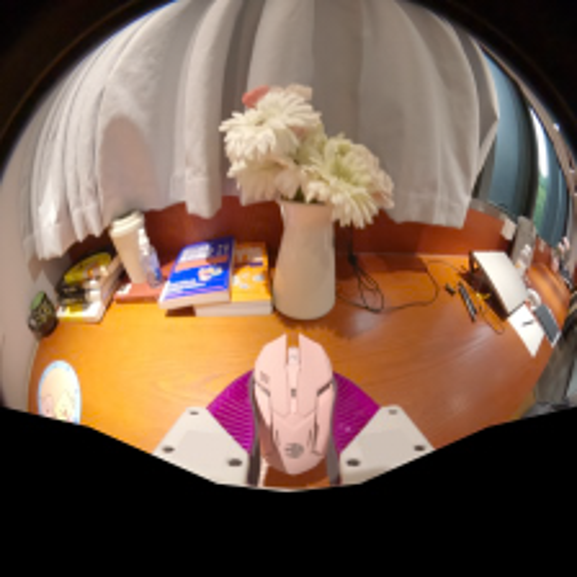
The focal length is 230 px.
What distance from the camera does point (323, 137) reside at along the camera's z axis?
23.9 cm

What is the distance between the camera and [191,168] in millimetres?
296

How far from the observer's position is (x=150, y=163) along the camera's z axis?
1.077 ft

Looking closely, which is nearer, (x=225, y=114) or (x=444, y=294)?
(x=225, y=114)

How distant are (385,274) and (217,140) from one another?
488 millimetres

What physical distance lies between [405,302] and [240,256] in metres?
0.39

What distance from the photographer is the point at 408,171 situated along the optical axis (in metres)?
0.34

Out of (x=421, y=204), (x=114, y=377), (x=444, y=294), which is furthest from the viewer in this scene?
(x=444, y=294)

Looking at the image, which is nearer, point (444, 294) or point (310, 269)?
point (310, 269)

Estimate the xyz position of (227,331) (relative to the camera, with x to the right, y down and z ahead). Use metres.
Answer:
(-0.110, 0.078, 0.392)

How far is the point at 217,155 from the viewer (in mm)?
308

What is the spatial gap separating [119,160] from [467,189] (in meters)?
0.79

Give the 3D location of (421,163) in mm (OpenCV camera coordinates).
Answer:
(262, -246, 337)

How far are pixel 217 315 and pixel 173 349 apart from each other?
0.11m

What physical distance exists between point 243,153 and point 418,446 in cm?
26.6

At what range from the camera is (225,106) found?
29.8 centimetres

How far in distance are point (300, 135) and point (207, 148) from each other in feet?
0.51

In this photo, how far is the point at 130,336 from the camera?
1.173ft

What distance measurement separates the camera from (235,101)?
0.956 ft

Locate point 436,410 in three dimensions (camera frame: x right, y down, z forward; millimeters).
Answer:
(239, 199, 261)

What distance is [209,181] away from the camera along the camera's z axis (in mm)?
313

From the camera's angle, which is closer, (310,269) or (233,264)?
(310,269)

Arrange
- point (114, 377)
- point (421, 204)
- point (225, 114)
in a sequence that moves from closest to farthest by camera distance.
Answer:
point (114, 377) → point (225, 114) → point (421, 204)
